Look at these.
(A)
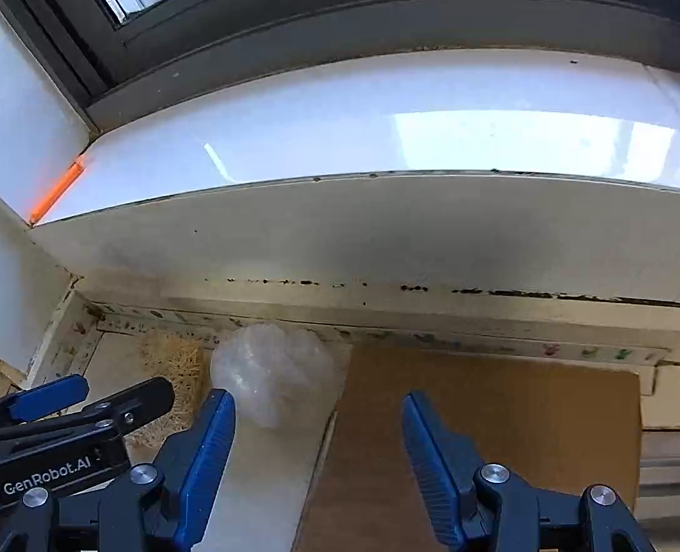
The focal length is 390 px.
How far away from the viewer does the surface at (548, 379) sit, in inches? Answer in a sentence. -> From the viewpoint of this photo, the surface at (548, 379) is 7.4 inches away.
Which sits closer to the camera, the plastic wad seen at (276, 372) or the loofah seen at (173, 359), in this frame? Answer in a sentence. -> The plastic wad seen at (276, 372) and the loofah seen at (173, 359) differ in depth, and the closer of them is the plastic wad.
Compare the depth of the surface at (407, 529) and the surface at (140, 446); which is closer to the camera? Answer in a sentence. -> Of the surface at (407, 529) and the surface at (140, 446), the camera is closer to the surface at (407, 529).
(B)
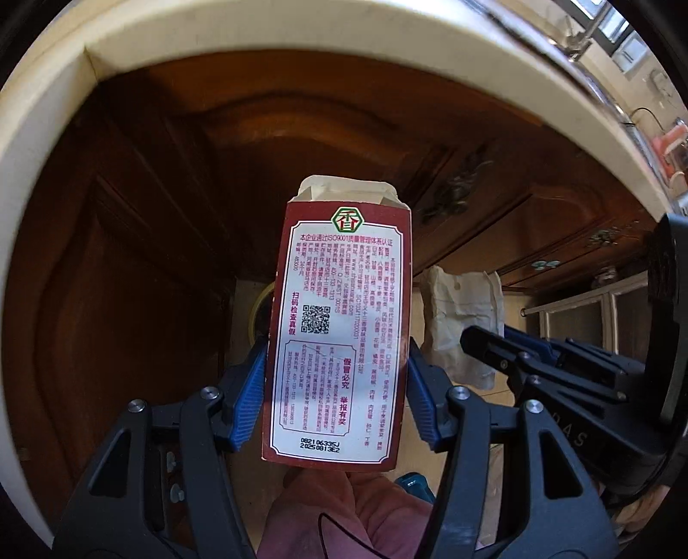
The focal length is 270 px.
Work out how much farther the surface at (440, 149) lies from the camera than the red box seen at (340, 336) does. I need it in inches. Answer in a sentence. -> The difference in camera distance, the surface at (440, 149) minus the red box seen at (340, 336), is 3.6 inches.
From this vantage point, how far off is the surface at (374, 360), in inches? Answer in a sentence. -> Measured from the camera, the surface at (374, 360) is 3.9 inches away.
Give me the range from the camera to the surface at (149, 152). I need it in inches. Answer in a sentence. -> In this image, the depth of the surface at (149, 152) is roughly 7.3 inches.
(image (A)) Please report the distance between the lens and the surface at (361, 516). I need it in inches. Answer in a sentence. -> The distance between the camera and the surface at (361, 516) comes out to 6.8 inches.
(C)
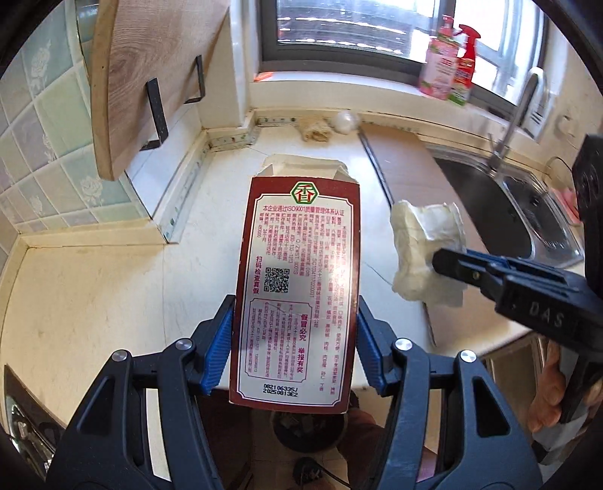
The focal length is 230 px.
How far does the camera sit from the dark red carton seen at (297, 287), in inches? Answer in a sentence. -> The camera is separated from the dark red carton seen at (297, 287) by 4.1 inches.
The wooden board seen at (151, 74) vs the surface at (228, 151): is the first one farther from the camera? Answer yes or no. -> No.
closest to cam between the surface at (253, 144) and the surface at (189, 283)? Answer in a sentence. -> The surface at (253, 144) and the surface at (189, 283) differ in depth, and the closer of them is the surface at (189, 283).
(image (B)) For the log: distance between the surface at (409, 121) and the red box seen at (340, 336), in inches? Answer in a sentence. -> Between the surface at (409, 121) and the red box seen at (340, 336), the distance is 6.2 inches.
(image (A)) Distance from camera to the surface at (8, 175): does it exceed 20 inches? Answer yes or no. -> No.
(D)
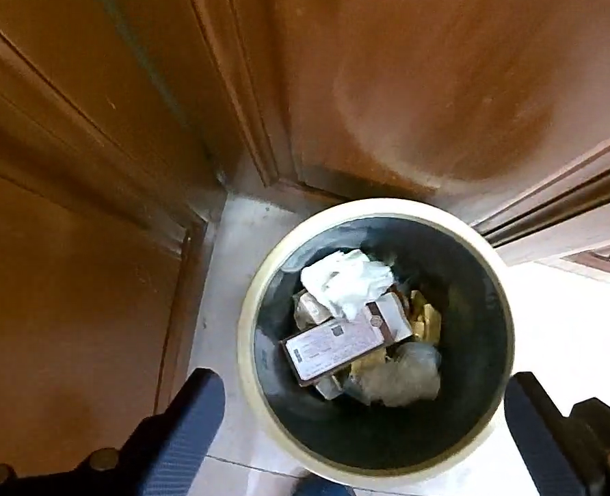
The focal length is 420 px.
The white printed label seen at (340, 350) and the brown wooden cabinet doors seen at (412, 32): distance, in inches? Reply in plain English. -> Straight-line distance, the white printed label seen at (340, 350) to the brown wooden cabinet doors seen at (412, 32): 14.0 inches.
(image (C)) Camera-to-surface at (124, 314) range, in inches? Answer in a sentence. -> Seen from the camera, the surface at (124, 314) lies at a depth of 9.3 inches.
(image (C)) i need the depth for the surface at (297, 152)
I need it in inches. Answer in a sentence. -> The surface at (297, 152) appears at a camera distance of 17.7 inches.
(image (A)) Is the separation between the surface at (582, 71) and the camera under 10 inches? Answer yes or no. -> Yes.
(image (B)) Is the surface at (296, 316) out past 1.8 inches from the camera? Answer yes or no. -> Yes.
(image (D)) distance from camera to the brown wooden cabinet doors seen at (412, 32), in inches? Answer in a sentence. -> From the lens, the brown wooden cabinet doors seen at (412, 32) are about 5.8 inches away.
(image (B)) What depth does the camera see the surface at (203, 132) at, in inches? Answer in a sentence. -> As far as I can tell, the surface at (203, 132) is 7.0 inches from the camera.
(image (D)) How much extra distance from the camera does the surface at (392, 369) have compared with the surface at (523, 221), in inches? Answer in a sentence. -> The additional distance from the camera to the surface at (392, 369), beyond the surface at (523, 221), is 4.9 inches.
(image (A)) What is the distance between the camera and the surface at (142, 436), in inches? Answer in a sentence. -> The z-distance from the camera to the surface at (142, 436) is 8.4 inches.
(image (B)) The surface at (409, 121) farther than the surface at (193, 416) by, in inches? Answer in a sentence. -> How much farther the surface at (409, 121) is than the surface at (193, 416) from the camera: 4.1 inches.
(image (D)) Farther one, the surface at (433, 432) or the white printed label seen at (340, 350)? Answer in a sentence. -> Of the surface at (433, 432) and the white printed label seen at (340, 350), the more distant from the viewpoint is the white printed label seen at (340, 350).
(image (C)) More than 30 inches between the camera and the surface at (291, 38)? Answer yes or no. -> No.
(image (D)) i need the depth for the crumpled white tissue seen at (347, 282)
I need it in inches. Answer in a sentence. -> The crumpled white tissue seen at (347, 282) sits 17.3 inches from the camera.
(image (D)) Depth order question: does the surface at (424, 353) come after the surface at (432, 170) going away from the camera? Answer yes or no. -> Yes.
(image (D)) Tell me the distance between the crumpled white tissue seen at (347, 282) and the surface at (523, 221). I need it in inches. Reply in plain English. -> Straight-line distance, the crumpled white tissue seen at (347, 282) to the surface at (523, 221): 7.5 inches.
